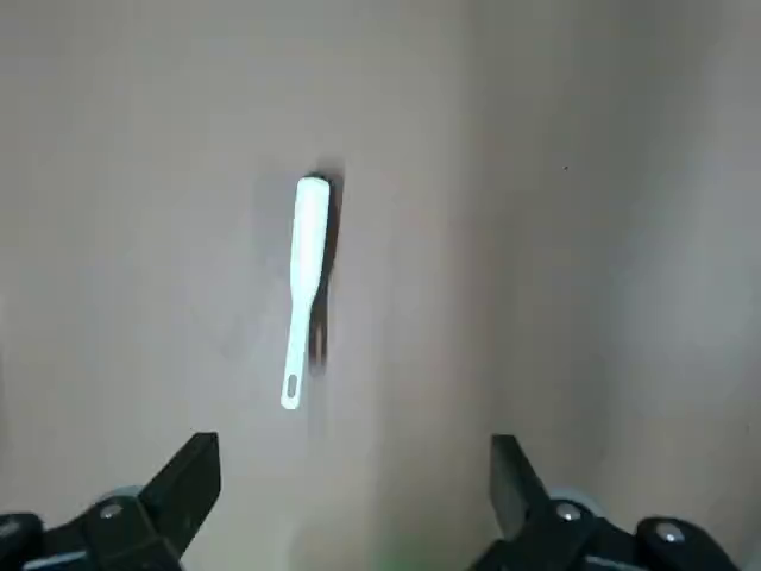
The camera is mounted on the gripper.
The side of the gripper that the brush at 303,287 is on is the left.
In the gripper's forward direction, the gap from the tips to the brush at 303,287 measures 41.4 cm.
